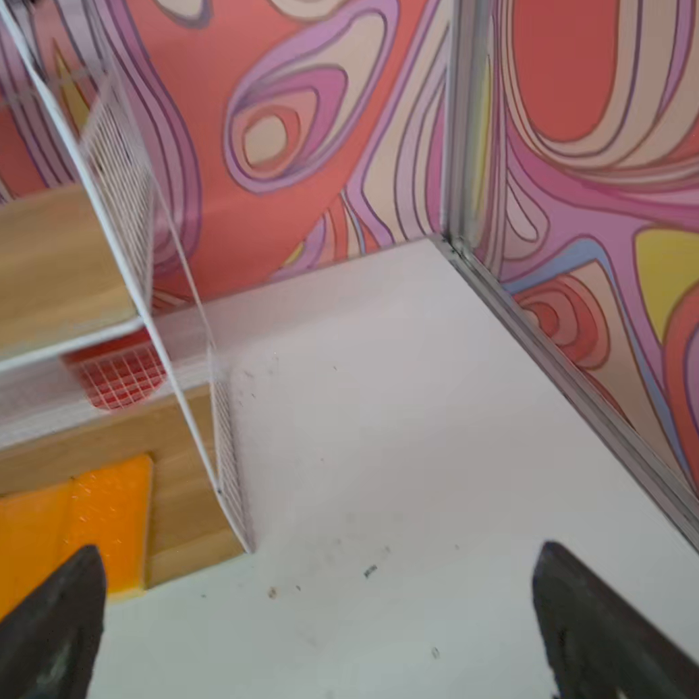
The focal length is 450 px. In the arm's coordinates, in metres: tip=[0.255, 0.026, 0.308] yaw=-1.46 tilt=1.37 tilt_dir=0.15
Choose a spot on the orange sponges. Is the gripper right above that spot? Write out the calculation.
Orange sponges: pixel (5, 560)
Where the gripper would land: below the image
Gap right in the image ≈ -0.299 m
Gap up in the image ≈ 0.134 m
Image right, in the arm's axes = (cos(yaw), sin(yaw)) = (cos(-1.46), sin(-1.46)) = (0.111, -0.994)
Image up, in the arm's axes = (-sin(yaw), cos(yaw)) = (0.994, 0.111)
Move = gap right × image right + gap up × image up = -0.299 × (0.111, -0.994) + 0.134 × (0.994, 0.111) = (0.100, 0.312) m
Target = tip + move = (0.255, 0.026) + (0.100, 0.312) = (0.355, 0.338) m
Distance to move = √(0.100² + 0.312²) = 0.328 m
Lined up (within 0.02 m)? 0.328 ≥ 0.02, so no
